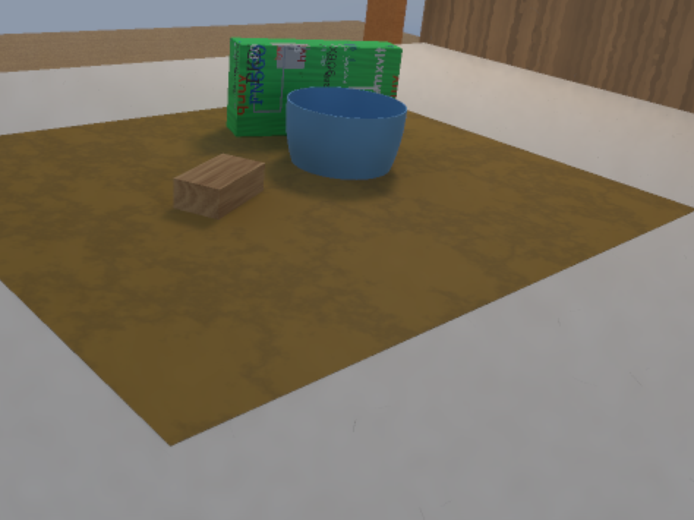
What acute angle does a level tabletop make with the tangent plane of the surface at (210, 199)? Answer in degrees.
90 degrees.
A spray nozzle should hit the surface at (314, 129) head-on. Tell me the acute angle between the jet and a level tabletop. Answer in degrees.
3 degrees.
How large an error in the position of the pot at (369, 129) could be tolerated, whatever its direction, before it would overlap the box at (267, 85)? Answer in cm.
2.8 cm.
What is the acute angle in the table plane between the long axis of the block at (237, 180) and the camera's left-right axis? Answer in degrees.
69 degrees.
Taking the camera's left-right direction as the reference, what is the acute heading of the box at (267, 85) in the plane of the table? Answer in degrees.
24 degrees.
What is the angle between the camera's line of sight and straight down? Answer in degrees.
65 degrees.
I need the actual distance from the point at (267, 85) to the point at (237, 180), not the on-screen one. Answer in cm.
19.3 cm.
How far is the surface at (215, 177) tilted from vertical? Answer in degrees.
90 degrees.
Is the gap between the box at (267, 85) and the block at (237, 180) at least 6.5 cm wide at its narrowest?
Yes.
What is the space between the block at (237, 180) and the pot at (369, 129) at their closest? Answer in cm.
5.9 cm.
